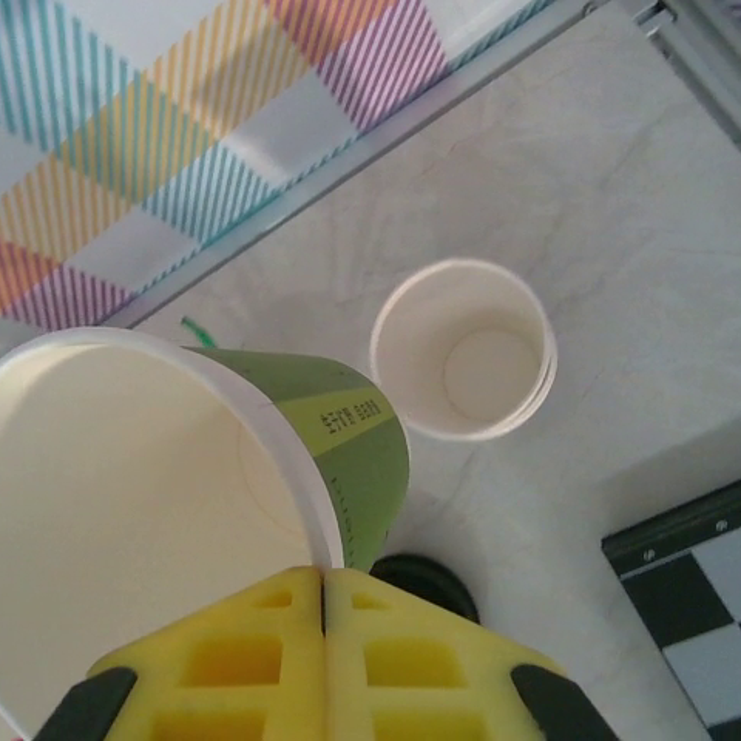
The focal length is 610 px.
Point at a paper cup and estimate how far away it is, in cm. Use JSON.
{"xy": [454, 385], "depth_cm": 40.3}
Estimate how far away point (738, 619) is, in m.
0.315
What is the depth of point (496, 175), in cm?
44.7
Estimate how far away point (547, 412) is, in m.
0.408
